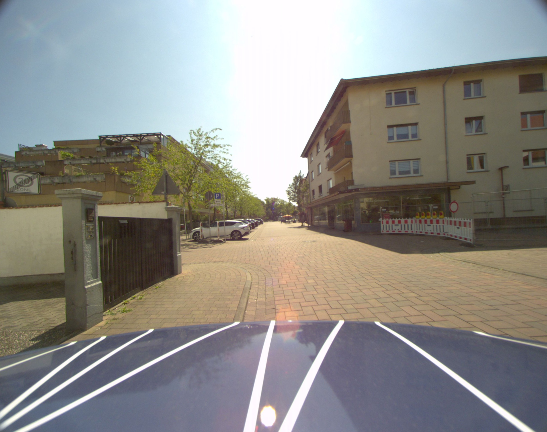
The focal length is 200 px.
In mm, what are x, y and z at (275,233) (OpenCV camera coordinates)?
(293, 1820, 21484)

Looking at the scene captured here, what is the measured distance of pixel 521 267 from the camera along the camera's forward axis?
5.16 m

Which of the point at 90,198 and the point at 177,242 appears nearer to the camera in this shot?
the point at 177,242

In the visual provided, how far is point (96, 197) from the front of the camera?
16941 mm

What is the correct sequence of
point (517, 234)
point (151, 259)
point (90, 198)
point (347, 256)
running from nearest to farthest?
point (151, 259) → point (347, 256) → point (517, 234) → point (90, 198)

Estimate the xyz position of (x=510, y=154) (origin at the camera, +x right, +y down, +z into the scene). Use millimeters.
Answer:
(17797, -4577, 15304)

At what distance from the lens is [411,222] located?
12.5 m

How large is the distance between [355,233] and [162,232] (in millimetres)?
14190

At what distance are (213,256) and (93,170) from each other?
20.2m

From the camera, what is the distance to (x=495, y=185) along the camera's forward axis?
15395 millimetres

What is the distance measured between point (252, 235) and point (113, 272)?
16712 millimetres

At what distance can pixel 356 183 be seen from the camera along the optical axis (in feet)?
53.8

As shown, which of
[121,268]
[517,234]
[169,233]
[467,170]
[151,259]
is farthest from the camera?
[467,170]

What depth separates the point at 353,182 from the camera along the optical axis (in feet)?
54.0

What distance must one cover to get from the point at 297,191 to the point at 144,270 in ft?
105

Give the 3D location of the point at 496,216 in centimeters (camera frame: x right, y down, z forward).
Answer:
(1692, 7, 1538)

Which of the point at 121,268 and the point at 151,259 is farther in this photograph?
the point at 151,259

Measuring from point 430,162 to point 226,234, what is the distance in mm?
16745

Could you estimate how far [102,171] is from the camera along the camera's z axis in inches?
810

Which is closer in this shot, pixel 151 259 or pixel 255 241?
pixel 151 259

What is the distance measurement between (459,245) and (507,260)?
3387 mm

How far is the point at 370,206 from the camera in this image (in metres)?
23.8

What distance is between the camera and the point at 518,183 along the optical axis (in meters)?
15.3
